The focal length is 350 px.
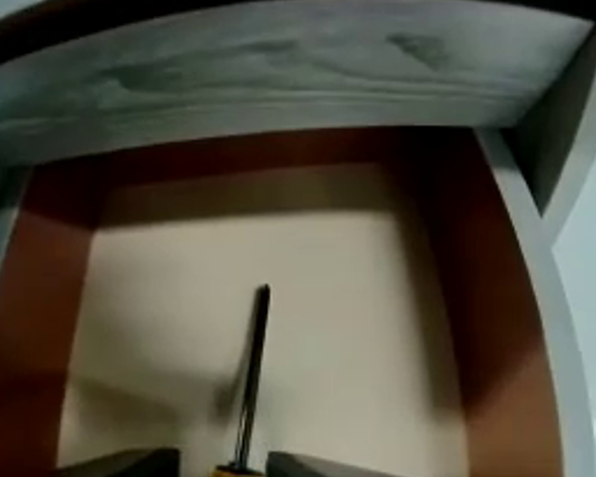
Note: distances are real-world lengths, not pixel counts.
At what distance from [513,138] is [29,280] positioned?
0.638 feet

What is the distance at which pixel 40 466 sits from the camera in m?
0.100

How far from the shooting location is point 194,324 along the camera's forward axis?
146 mm

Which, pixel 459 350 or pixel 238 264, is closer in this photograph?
pixel 459 350

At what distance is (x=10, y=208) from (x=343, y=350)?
0.148 meters

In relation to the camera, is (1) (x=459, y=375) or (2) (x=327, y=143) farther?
(2) (x=327, y=143)

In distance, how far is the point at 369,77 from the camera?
4.00 inches

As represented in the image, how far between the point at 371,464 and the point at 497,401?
0.052 meters

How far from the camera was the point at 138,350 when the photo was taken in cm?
13.9

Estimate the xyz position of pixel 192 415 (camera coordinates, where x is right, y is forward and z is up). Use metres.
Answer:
(-0.042, 0.126, -0.072)

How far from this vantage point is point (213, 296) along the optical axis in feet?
0.500

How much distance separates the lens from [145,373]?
13.4 cm

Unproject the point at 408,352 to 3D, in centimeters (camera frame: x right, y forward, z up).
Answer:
(4.7, 14.2, -4.6)

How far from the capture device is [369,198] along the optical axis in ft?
0.590

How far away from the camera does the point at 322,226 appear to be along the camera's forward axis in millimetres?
171

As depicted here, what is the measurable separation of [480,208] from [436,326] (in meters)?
0.054

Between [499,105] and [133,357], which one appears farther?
[133,357]

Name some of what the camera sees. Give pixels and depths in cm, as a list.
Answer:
- open drawer (513,331): 10.5 cm
